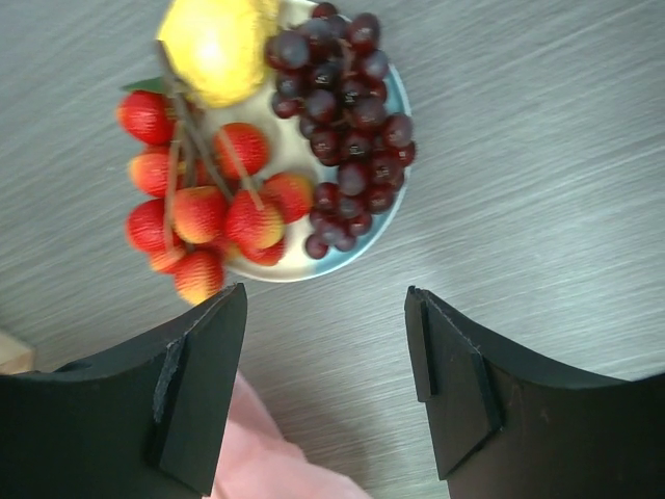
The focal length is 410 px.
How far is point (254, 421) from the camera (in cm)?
35.7
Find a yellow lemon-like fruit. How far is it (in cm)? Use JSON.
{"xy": [213, 38], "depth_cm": 23.5}
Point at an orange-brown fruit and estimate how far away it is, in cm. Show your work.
Location: (287, 189)
Edges: (276, 175), (307, 213)
Span in the image = sqrt((307 - 276)^2 + (213 - 175)^2) = 49 px
Physical span: about 3.4 cm
Depth = focal length * physical span / span in the image = 410 * 3.4 / 49 = 28.4 cm
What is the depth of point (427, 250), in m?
0.309
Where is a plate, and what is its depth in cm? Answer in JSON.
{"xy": [292, 155], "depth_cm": 30.9}
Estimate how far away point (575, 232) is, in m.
0.283
